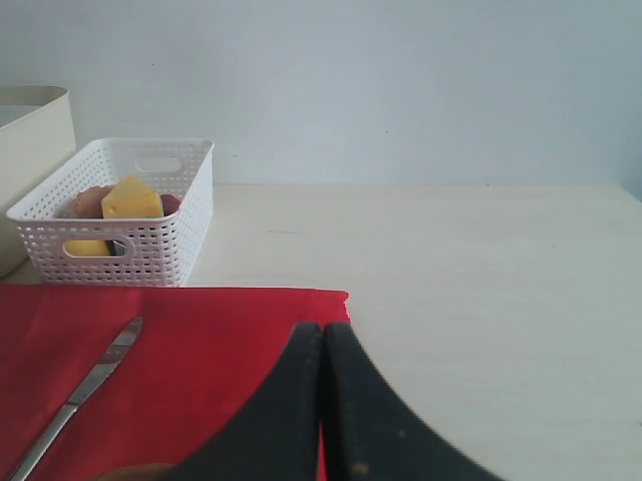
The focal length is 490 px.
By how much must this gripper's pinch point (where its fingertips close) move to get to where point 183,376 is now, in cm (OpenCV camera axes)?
(-10.3, 8.3, 25.2)

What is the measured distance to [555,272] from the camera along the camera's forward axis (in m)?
0.519

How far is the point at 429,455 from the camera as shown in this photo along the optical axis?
6.6 cm

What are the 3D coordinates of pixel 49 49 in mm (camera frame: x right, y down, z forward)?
(-334, -213, 620)

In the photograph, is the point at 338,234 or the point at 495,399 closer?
the point at 495,399

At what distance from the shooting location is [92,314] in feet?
1.407

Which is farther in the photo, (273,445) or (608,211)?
(608,211)

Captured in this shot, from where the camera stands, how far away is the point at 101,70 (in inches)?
24.88

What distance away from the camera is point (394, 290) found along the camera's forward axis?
48.9 cm

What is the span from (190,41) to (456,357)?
0.475 meters

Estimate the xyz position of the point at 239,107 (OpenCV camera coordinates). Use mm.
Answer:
(-105, -150, 654)

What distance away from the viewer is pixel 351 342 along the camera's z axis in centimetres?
10.4

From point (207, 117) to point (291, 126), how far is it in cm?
11.3

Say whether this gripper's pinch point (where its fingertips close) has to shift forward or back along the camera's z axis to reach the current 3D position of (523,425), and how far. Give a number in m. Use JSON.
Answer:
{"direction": "forward", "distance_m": 0.230}

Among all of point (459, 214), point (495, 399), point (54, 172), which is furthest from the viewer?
point (459, 214)

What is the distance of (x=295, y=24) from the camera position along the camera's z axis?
59.8cm

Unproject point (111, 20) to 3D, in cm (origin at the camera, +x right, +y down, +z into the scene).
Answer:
(-24.9, -24.1, 60.0)

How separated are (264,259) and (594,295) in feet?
1.088

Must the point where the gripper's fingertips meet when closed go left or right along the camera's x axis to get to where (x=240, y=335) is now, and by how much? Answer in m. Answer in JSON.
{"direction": "left", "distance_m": 0.067}

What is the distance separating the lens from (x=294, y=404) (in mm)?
80

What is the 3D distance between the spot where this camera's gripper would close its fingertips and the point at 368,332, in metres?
0.323

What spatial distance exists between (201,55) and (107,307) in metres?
0.339

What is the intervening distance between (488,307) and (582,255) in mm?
161

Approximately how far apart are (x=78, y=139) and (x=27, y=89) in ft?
0.294

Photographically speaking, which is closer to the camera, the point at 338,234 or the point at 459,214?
the point at 338,234

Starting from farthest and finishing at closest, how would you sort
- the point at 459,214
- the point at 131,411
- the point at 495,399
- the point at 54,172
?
the point at 459,214 > the point at 54,172 > the point at 495,399 > the point at 131,411

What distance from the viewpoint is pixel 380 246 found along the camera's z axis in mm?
561
